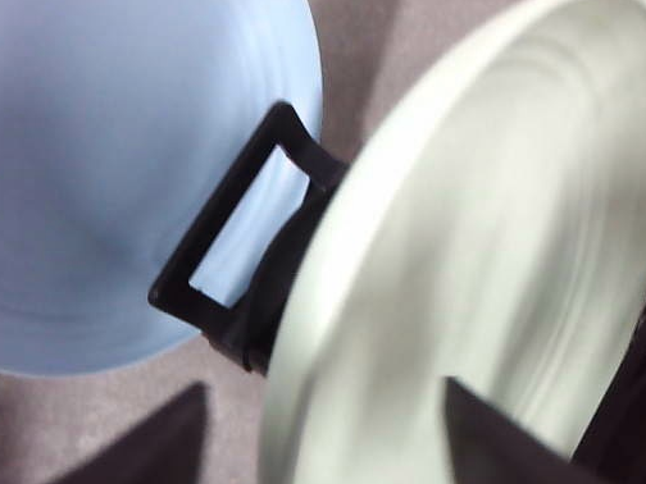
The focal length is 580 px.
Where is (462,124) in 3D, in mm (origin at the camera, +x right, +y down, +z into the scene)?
(32, -27, 136)

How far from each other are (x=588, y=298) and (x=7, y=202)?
0.23m

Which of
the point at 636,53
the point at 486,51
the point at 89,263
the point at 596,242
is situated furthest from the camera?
the point at 89,263

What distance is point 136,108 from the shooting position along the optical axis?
24.8 centimetres

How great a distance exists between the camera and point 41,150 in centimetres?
22.5

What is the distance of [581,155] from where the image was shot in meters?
0.19

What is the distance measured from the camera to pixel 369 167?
10.6 cm

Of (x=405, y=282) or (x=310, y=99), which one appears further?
(x=310, y=99)

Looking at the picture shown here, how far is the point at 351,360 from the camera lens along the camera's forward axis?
12.4 centimetres

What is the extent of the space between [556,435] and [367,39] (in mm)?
242

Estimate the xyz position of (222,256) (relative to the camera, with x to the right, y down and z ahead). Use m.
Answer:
(-0.050, 0.007, 0.288)

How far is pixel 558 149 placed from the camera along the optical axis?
0.594 feet

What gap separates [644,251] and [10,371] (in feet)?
0.80

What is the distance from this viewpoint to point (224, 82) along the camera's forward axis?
0.27 m

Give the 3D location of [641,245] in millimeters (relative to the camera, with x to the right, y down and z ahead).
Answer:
(120, 1, 220)

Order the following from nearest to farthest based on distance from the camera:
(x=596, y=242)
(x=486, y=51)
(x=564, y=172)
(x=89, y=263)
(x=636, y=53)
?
1. (x=486, y=51)
2. (x=636, y=53)
3. (x=564, y=172)
4. (x=596, y=242)
5. (x=89, y=263)

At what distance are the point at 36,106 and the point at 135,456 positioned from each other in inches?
6.77

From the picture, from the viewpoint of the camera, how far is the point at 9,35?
0.20m

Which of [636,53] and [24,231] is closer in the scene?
[636,53]

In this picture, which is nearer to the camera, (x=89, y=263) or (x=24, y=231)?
(x=24, y=231)

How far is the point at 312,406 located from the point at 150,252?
0.614 feet

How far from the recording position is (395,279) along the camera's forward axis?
5.19 inches

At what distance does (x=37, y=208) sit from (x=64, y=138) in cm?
2.9
